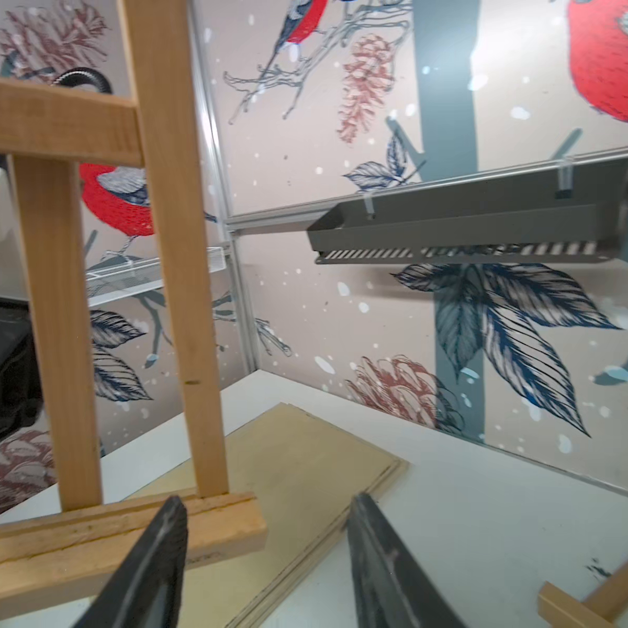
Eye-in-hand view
the bottom ledge seen at (50, 549) camera depth: 0.16 m.
TCP correction for the bottom ledge seen at (50, 549): 0.10 m to the left; 0.07 m down.
